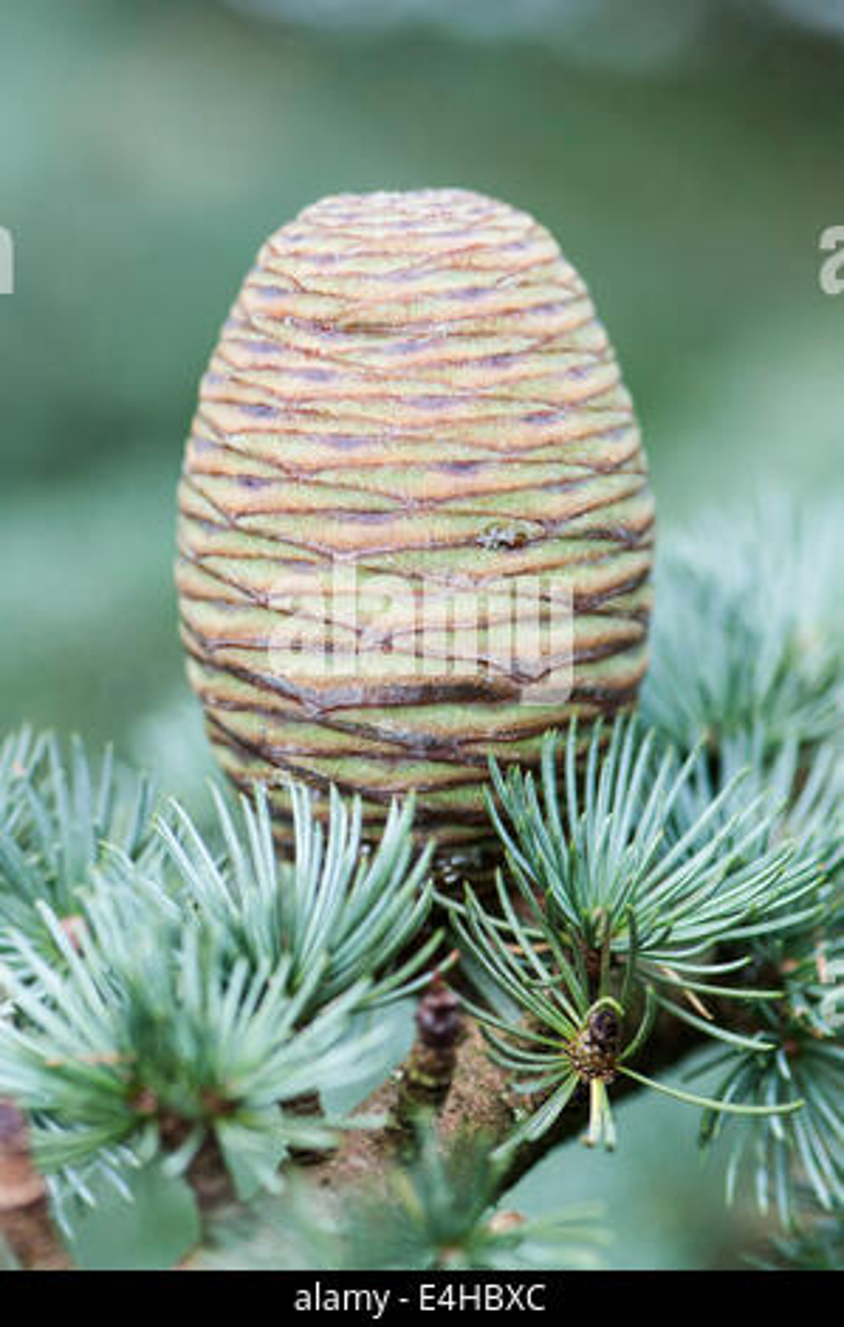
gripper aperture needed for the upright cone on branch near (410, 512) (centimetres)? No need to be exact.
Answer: approximately 5 cm
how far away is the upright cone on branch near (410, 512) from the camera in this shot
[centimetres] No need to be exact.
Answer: approximately 23 cm
